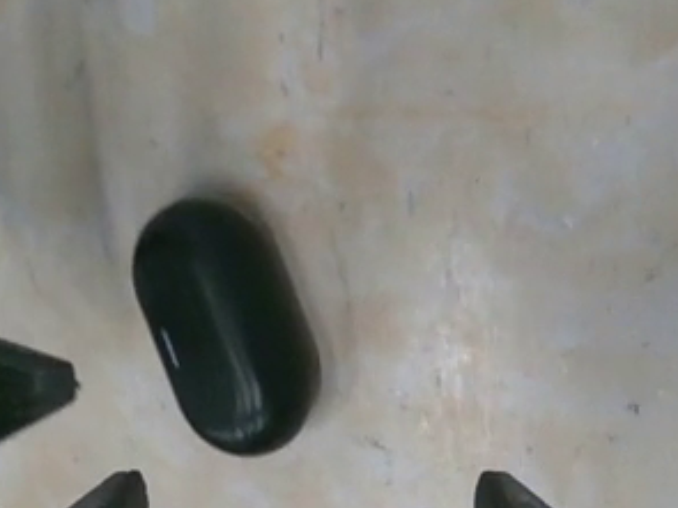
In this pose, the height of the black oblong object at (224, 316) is 2.4 cm.
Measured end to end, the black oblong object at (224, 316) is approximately 6.5 cm.
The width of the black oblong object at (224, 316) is 3.8 cm.
